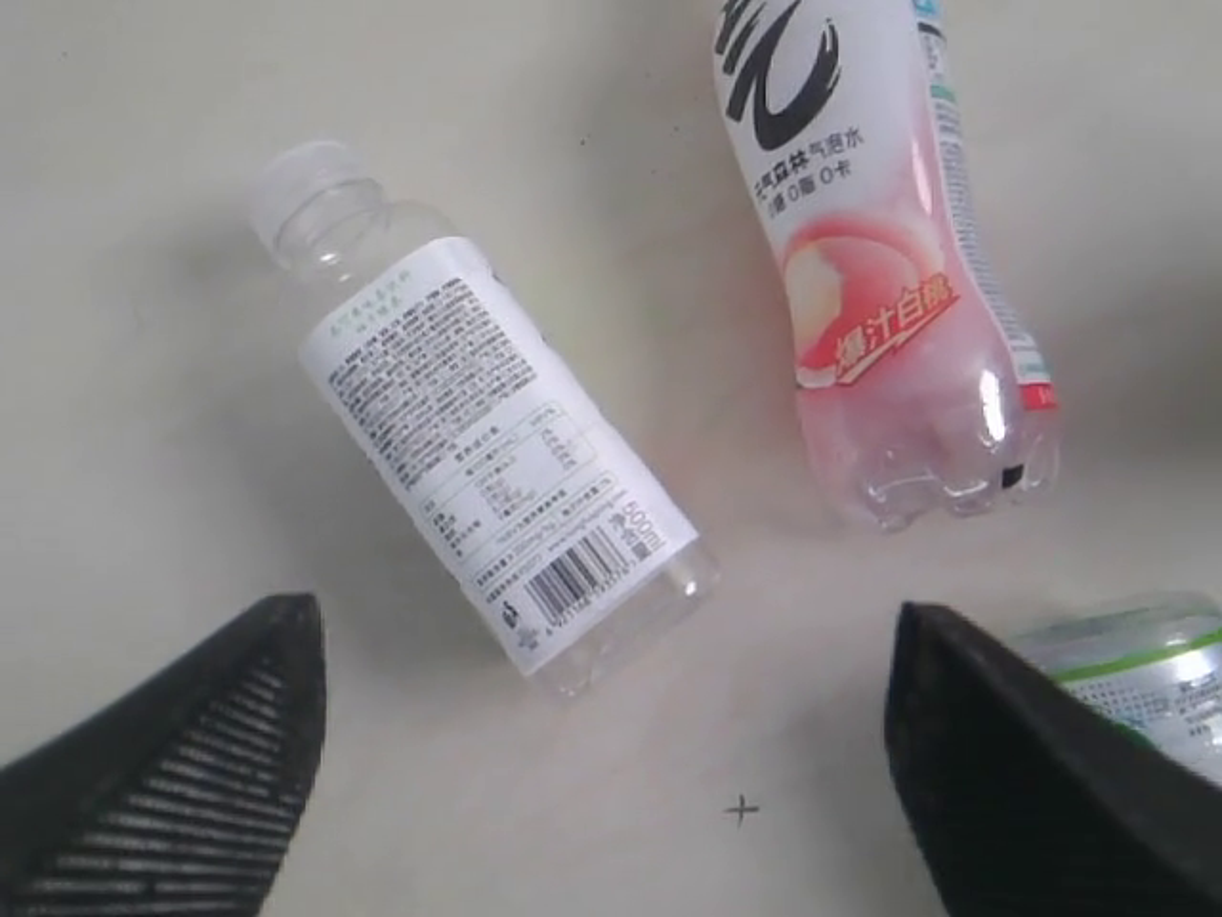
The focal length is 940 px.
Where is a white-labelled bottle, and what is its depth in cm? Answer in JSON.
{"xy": [554, 526], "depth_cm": 24.4}
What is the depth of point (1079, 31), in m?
0.32
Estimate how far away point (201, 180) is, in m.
0.34
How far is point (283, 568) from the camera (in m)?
0.31
